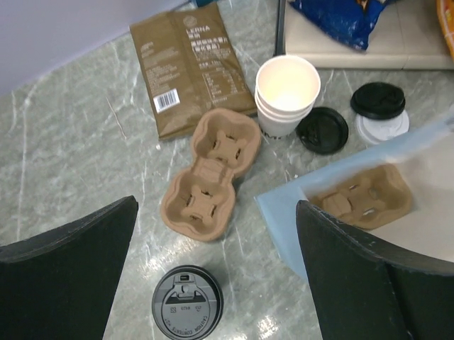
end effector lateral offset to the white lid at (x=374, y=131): 263 millimeters to the right
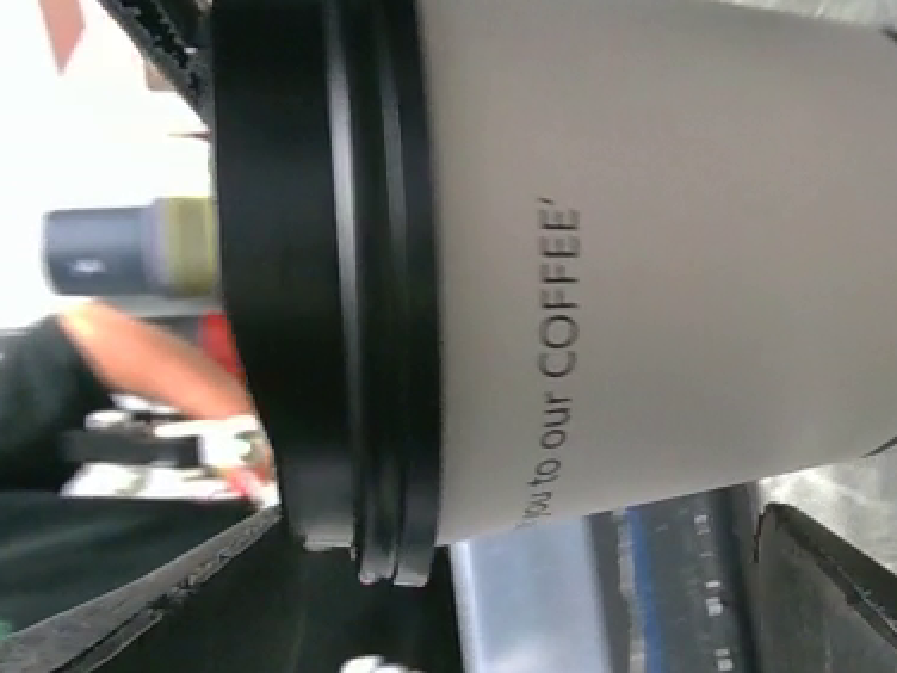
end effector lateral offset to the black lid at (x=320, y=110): 21 millimeters to the left
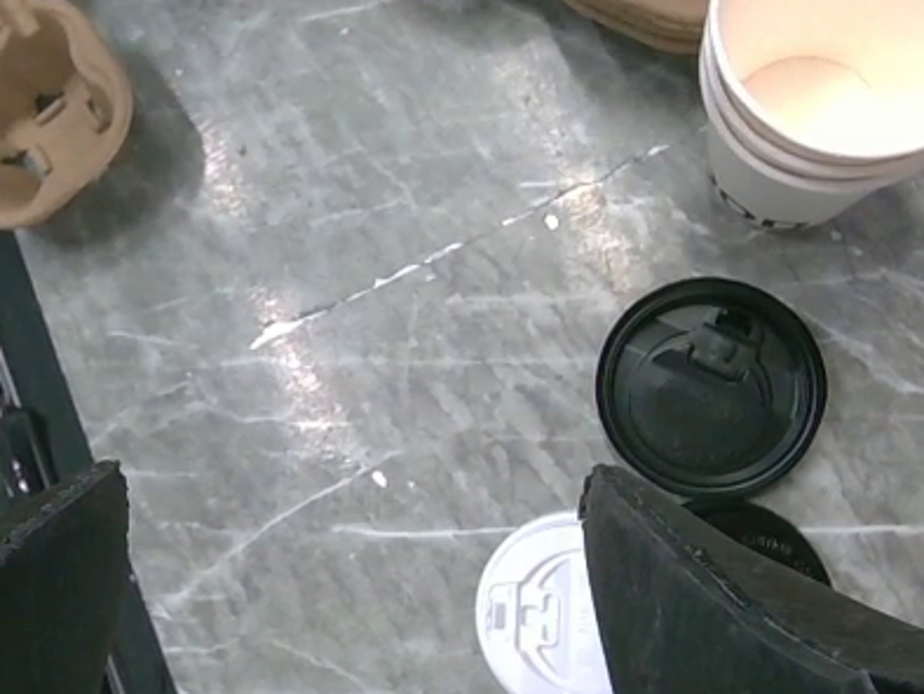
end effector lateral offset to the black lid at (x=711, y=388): 142 millimeters to the right
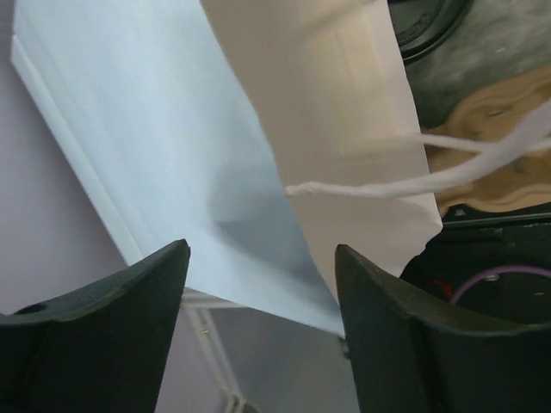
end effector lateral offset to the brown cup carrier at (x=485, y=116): 185 millimeters to the right
